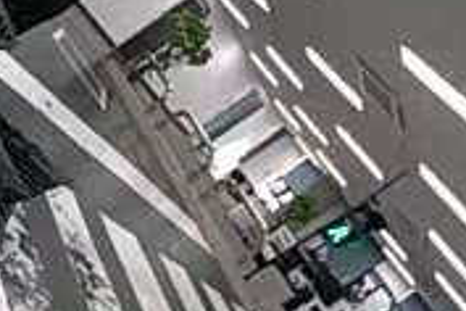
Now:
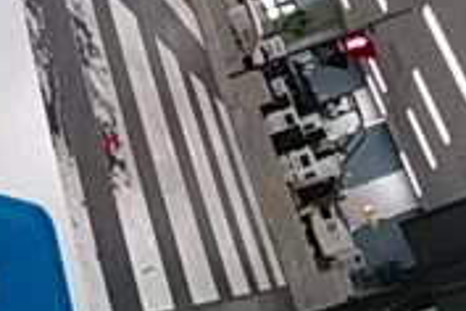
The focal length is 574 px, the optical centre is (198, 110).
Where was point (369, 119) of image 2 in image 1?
[400, 293]
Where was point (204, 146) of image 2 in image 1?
out of view
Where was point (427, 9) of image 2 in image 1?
[423, 167]
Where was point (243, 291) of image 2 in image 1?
out of view
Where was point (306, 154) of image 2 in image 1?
out of view
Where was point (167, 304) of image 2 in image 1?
out of view
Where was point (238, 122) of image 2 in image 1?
out of view
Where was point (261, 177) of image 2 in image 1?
out of view
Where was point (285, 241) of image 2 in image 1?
out of view
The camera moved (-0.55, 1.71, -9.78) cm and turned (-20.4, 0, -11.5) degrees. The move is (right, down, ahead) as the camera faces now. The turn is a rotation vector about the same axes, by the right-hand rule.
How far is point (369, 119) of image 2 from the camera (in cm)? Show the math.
Match in image 1: (400, 293)
Lens distortion: small
With the camera's turn undone = (400, 293) rotated by (20.4, 0, 11.5) degrees = (370, 118)
Disparity in x = 370 − 369 = 1 px, too small to triangulate
Estimated depth ≈ 901.5 cm
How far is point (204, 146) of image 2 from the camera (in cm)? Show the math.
Match in image 1: out of view, so can't triangulate
Estimated depth ≈ 510.2 cm
